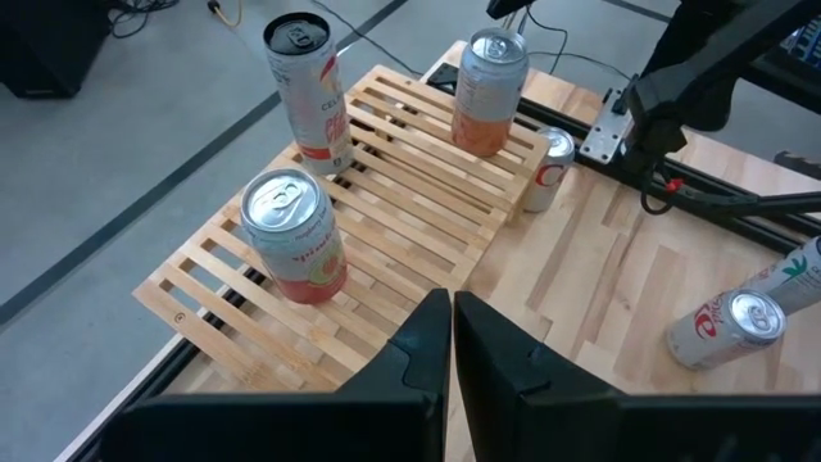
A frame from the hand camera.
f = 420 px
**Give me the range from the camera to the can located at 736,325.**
Roughly 423 mm from the viewpoint.

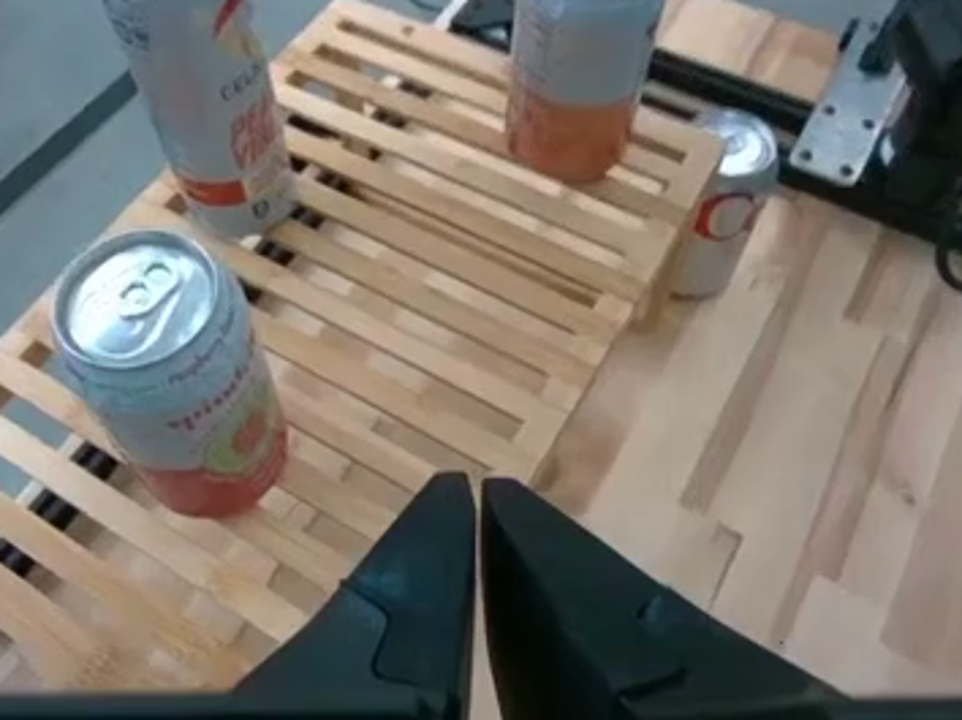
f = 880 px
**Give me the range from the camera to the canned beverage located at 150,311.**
Roughly 281 mm from the viewpoint.

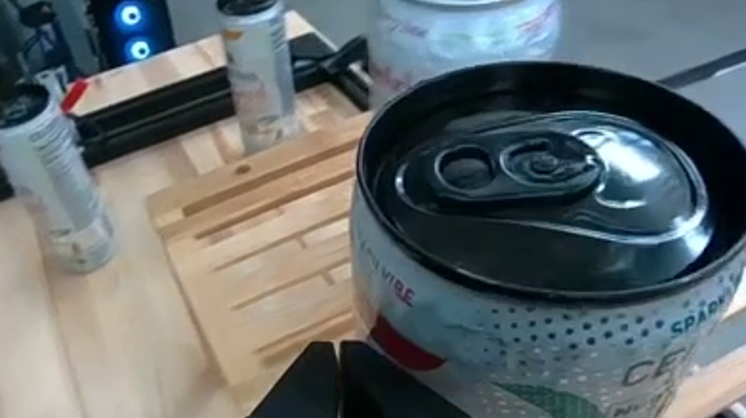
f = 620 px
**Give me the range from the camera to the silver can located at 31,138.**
Roughly 439 mm from the viewpoint.

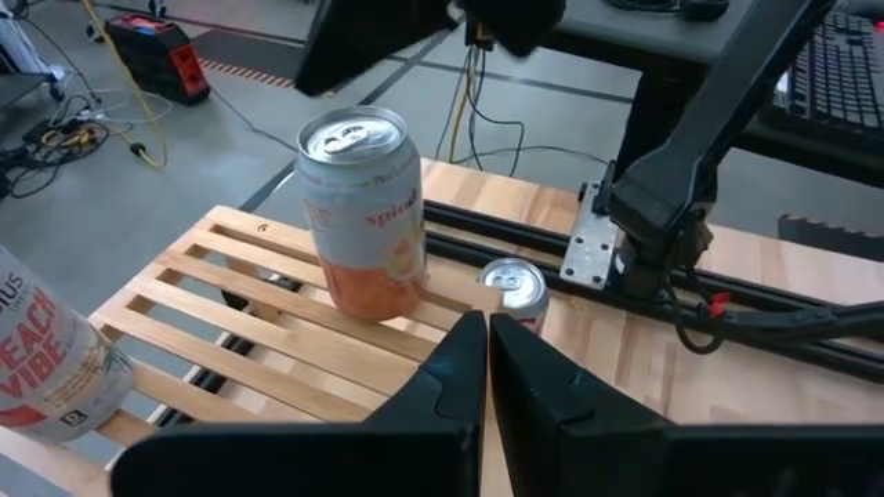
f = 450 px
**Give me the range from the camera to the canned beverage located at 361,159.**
Roughly 211 mm from the viewpoint.

